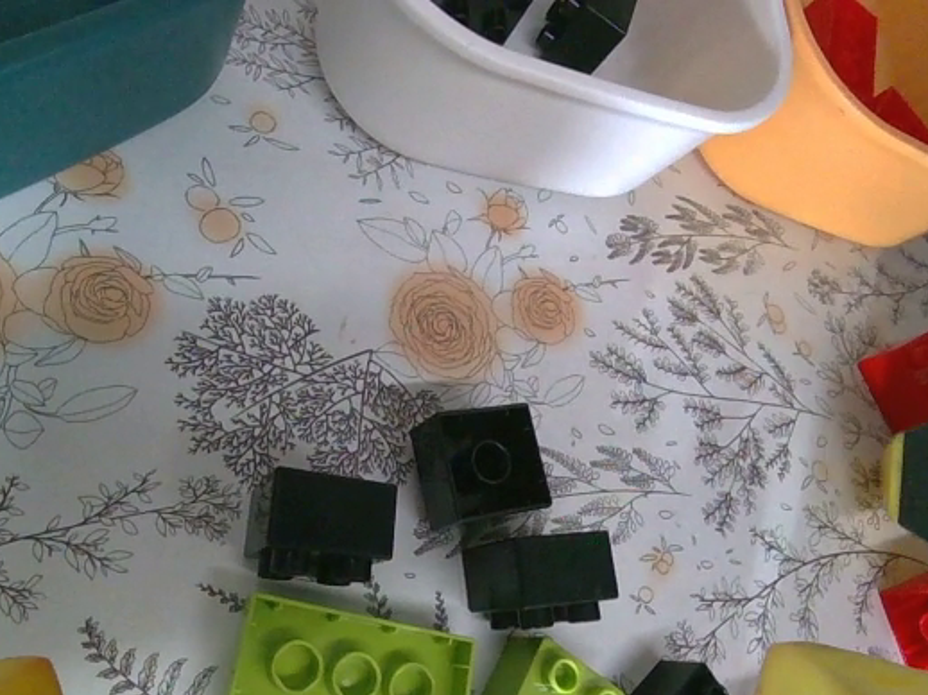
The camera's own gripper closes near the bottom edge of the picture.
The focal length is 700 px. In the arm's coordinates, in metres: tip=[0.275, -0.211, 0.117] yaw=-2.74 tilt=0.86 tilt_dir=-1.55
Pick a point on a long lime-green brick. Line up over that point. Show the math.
Long lime-green brick: pixel (350, 674)
Going straight down, the gripper lands at: (259, 679)
Gap right in the picture ≈ 0.023 m
Gap up in the picture ≈ 0.001 m
Picture right, in the arm's axes = (cos(yaw), sin(yaw)) = (cos(-2.74), sin(-2.74)) = (-0.920, -0.391)
Picture up, in the arm's axes = (-sin(yaw), cos(yaw)) = (0.391, -0.920)
Move = gap right × picture right + gap up × picture up = 0.023 × (-0.920, -0.391) + 0.001 × (0.391, -0.920) = (-0.021, -0.010) m
New position = tip + move = (0.275, -0.211) + (-0.021, -0.010) = (0.254, -0.221) m
Length of the move = √((-0.021)² + (-0.010)²) = 0.023 m
Already lined up (within 0.02 m)? 0.023 ≥ 0.02, so no
